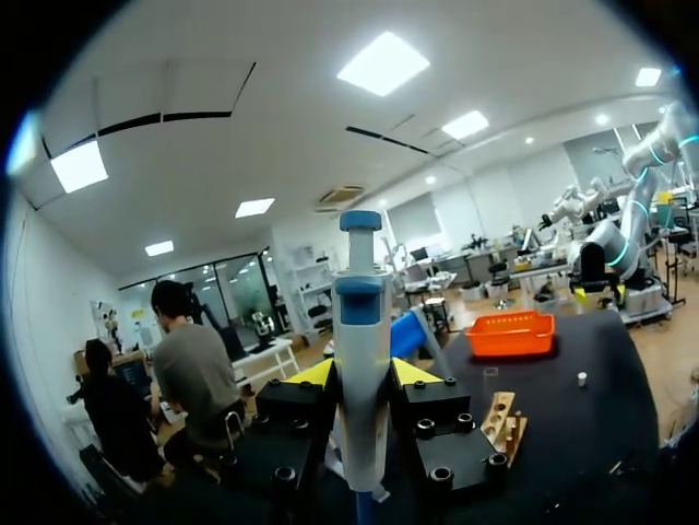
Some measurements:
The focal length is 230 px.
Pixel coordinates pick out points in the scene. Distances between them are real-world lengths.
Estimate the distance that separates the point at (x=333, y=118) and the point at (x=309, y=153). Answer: 2.2 feet
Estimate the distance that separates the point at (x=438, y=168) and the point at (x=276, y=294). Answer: 16.0 feet
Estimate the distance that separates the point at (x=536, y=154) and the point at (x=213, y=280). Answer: 26.4 feet
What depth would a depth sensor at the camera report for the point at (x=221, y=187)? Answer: 8.0 feet
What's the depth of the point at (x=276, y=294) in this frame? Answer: 19.1 feet
